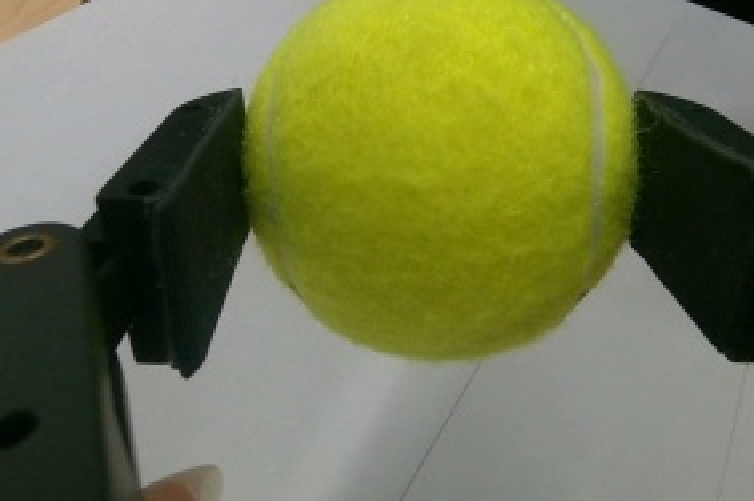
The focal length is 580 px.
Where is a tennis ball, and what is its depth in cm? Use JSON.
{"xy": [440, 150], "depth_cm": 7.9}
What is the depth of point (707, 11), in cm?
42.0
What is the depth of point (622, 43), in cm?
38.3
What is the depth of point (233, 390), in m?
0.20
